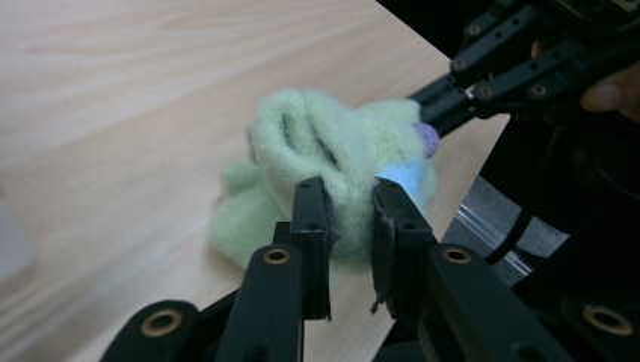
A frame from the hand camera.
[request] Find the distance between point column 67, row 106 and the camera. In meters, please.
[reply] Its depth is about 0.178m.
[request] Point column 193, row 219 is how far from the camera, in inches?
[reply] Estimated at 6.7in.
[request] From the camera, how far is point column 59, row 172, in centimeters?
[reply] Looks like 15.8cm.
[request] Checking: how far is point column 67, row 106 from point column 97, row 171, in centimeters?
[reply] approx 4.6cm
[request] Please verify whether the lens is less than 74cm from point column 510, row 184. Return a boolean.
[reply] False
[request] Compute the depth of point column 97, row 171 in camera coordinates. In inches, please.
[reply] 6.5in, roughly.
